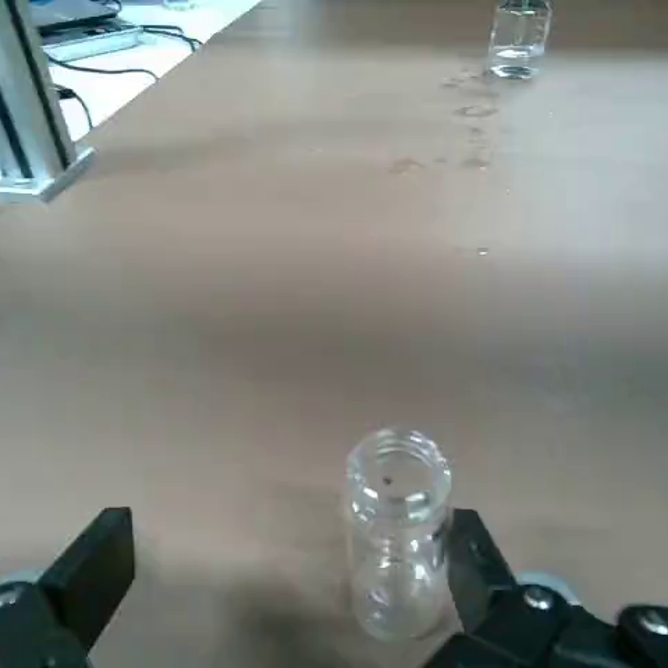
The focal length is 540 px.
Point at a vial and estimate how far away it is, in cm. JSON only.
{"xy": [400, 536], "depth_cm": 14.8}
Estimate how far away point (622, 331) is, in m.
0.268
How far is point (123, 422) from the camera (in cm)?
23.0
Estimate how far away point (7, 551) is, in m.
0.187
